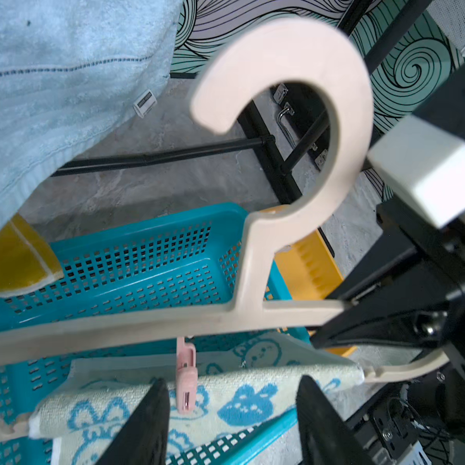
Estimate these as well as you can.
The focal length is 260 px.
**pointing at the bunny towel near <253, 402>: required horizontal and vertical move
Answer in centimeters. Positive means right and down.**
(1.5, 11.1)

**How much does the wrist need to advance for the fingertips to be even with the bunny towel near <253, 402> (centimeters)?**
6.5

